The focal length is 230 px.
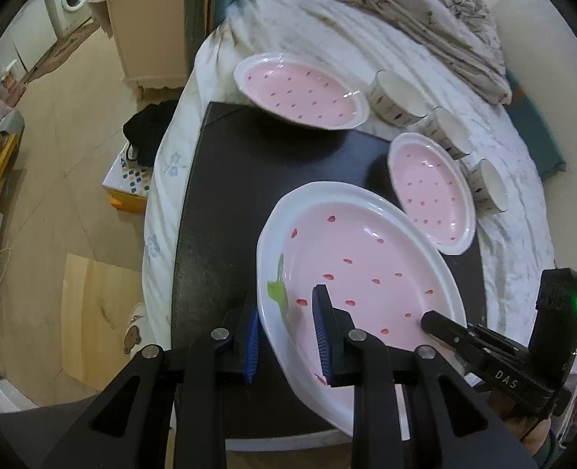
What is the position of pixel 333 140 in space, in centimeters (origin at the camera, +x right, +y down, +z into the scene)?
(6.0, -12.3, 28.6)

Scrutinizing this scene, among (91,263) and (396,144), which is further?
(91,263)

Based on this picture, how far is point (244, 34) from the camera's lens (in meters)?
0.292

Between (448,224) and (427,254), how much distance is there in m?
0.181

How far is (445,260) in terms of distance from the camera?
287 millimetres

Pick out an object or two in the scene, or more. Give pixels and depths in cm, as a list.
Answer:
- white bedding (166, 201): 21.5 cm

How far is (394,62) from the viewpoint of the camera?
41.4 cm

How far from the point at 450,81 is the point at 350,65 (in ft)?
1.505

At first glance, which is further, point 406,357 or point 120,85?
point 120,85

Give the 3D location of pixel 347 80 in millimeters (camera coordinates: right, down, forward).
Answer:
(105, -273, 339)

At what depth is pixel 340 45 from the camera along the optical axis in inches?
14.57

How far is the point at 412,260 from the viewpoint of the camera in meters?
0.181

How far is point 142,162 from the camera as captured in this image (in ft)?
1.501

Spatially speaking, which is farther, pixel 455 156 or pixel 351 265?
pixel 455 156

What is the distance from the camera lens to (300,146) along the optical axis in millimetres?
268

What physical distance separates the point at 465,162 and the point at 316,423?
0.529m

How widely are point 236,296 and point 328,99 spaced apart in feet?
0.997

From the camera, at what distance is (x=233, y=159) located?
241mm
